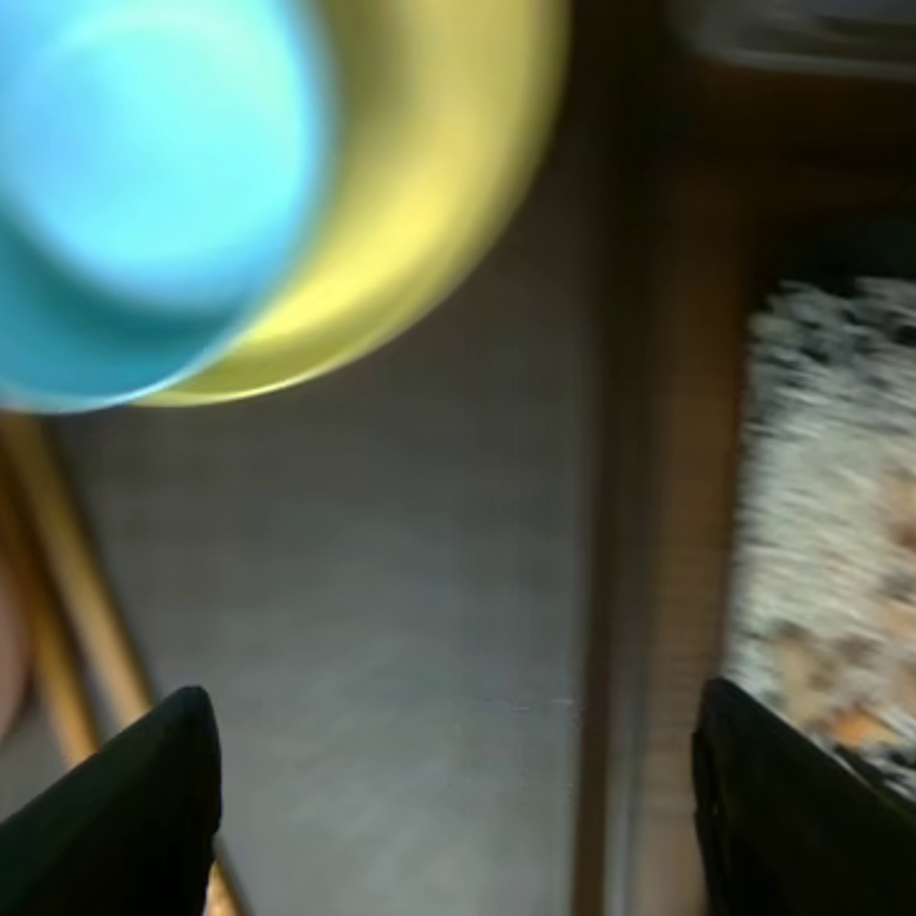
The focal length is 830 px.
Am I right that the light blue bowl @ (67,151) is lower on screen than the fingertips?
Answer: No.
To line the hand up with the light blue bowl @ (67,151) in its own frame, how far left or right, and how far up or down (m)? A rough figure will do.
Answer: Left by 0.11 m and up by 0.05 m.
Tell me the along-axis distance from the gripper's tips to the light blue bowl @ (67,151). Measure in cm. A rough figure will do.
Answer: 17 cm.
